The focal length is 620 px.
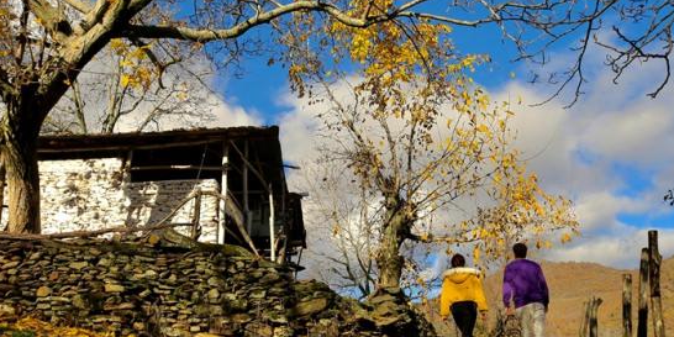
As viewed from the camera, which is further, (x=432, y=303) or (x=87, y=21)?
(x=432, y=303)

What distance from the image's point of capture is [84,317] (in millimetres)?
9845

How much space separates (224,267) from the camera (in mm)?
10890

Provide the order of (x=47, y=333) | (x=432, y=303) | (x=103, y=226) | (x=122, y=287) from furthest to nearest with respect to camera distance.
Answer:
(x=432, y=303) > (x=103, y=226) > (x=122, y=287) > (x=47, y=333)

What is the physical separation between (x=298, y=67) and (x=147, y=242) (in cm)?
512

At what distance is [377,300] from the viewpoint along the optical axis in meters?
11.6

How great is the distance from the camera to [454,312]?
32.3ft

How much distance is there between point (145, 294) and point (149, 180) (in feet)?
25.0

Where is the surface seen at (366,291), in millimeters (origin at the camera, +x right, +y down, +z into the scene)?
(993, 4303, 21576)

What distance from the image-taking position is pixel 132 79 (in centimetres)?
1373

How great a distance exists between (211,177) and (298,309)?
8.28 metres

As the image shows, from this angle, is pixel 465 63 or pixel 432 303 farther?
pixel 432 303

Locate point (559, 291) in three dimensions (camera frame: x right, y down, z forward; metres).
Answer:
(18.35, 10.23, 51.79)

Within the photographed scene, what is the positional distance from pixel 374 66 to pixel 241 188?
237 inches

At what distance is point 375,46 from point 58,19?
8.09 meters

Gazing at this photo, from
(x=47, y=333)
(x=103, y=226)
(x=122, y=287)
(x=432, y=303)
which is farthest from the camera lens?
(x=432, y=303)

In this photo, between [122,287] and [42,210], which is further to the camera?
[42,210]

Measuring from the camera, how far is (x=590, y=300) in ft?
36.6

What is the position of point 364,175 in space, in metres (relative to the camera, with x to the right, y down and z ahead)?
(0.81, 0.23, 18.69)

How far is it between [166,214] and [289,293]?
6.78 metres

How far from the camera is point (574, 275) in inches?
2155

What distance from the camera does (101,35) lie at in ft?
36.8

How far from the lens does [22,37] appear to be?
10.8 metres
